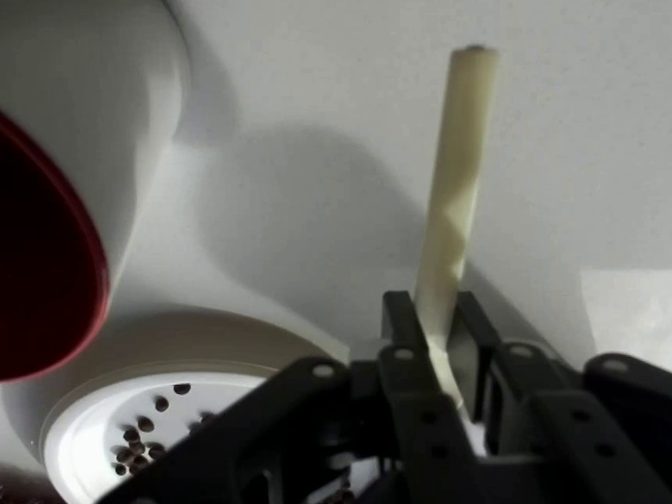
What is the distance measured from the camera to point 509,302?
26.0 cm

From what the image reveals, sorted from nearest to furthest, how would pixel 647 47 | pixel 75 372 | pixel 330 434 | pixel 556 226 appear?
1. pixel 330 434
2. pixel 647 47
3. pixel 556 226
4. pixel 75 372

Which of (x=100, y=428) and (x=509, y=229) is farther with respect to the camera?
(x=100, y=428)

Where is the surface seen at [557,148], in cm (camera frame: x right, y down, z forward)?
(8.2, -3.8, 21.5)

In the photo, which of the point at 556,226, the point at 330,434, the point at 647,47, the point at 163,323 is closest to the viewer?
the point at 330,434

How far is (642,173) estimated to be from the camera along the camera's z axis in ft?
0.72

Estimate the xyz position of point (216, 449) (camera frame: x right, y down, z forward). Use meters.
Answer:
(-0.020, 0.033, 0.096)

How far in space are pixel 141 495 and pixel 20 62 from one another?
0.296 feet

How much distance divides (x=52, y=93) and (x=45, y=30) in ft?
0.09

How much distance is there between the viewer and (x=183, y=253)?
25.2cm

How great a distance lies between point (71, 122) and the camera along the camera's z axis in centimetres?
11.8

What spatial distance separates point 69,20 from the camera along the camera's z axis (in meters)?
0.14

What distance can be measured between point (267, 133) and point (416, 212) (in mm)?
68

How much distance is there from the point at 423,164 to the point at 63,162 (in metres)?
0.14

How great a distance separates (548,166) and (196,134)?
13.4 cm

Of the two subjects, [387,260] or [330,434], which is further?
[387,260]

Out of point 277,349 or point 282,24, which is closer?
point 282,24

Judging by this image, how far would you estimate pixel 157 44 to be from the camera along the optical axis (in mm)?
175

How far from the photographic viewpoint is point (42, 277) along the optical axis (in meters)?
0.15

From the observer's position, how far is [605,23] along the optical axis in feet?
0.62

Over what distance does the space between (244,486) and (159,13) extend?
0.15 meters

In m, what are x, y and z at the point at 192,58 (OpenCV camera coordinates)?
(-0.050, -0.067, 0.200)

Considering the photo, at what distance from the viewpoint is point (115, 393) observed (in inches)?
10.93
